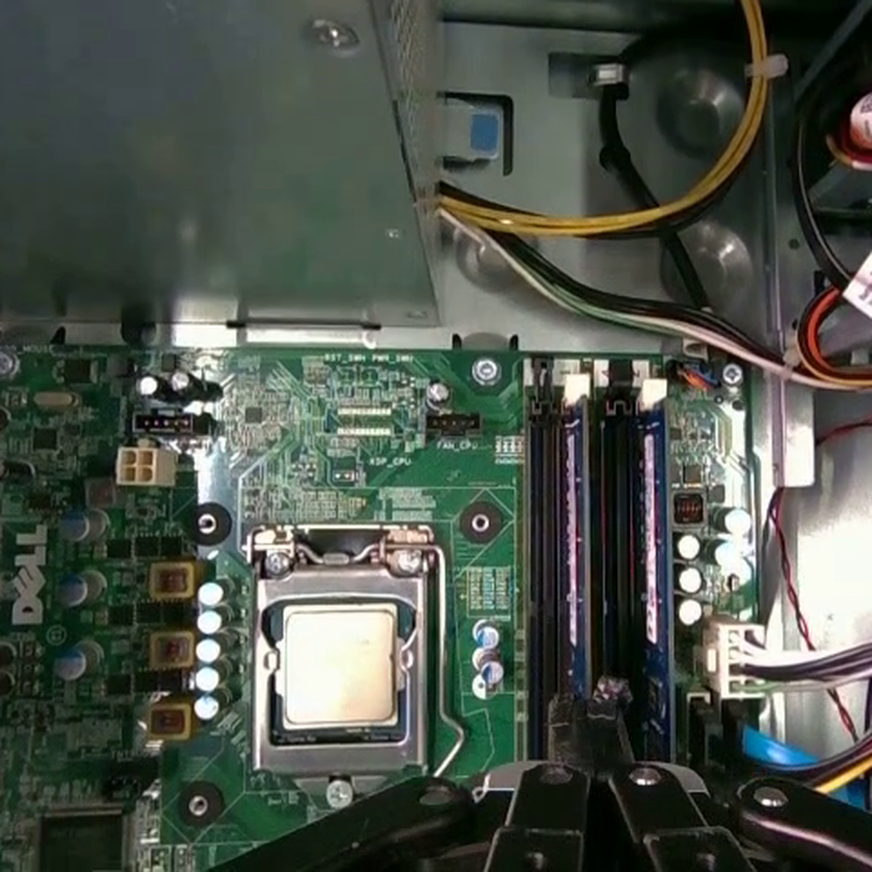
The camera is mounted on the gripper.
d(the processor at (340, 667), the green motherboard at (327, 456)) = 5.8cm.
the processor width estimate = 3.0cm.
depth of the green motherboard = 20.3cm.
